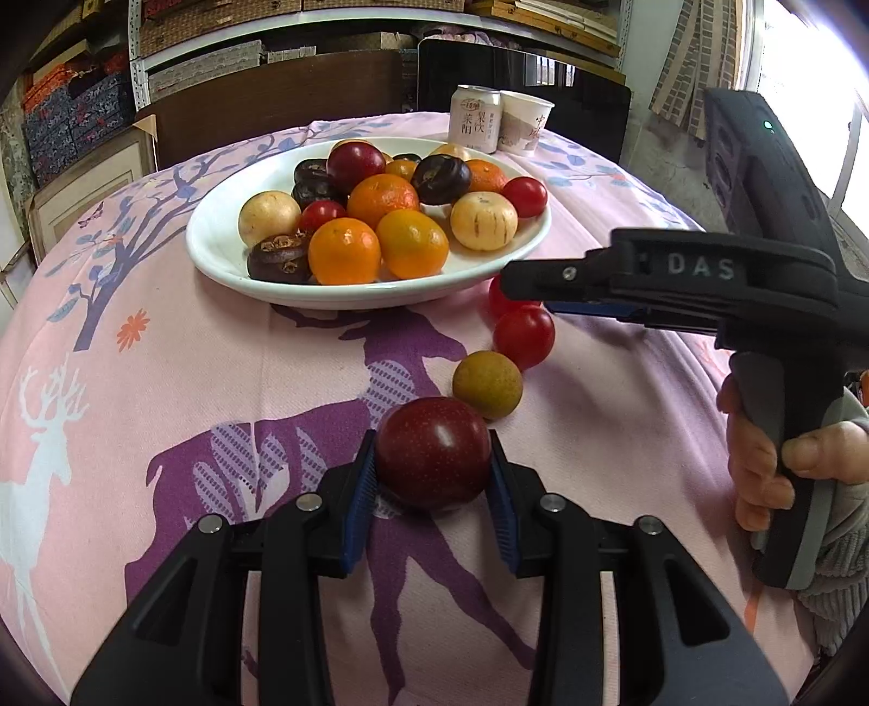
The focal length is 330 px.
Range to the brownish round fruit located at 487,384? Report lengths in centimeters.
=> about 12.6 cm
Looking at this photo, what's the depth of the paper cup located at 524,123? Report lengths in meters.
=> about 0.333 m
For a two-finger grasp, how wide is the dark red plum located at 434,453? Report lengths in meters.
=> about 0.037 m
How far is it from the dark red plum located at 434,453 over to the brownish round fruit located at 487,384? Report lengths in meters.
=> about 0.040 m
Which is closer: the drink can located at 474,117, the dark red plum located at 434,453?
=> the dark red plum
